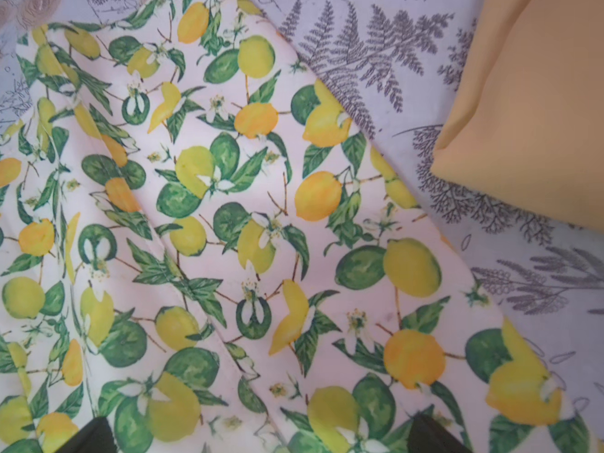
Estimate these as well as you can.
> In an upside-down mirrored copy of this picture, flipped only top to bottom, which half holds the part of the cloth at (x=561, y=135): left or right?
right
> If the robot shifts sideways to the camera's left, does it go toward or away from the cloth at (x=561, y=135)?
away from
